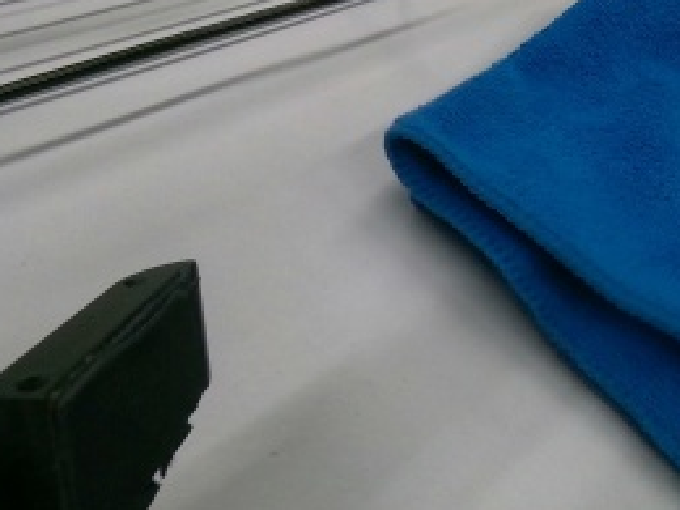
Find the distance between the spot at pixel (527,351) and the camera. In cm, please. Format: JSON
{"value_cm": 15.1}
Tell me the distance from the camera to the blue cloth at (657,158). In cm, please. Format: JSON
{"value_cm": 17.5}
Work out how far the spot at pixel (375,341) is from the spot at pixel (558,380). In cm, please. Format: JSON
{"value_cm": 5.0}
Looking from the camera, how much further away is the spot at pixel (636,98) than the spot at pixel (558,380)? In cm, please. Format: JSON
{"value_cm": 4.2}
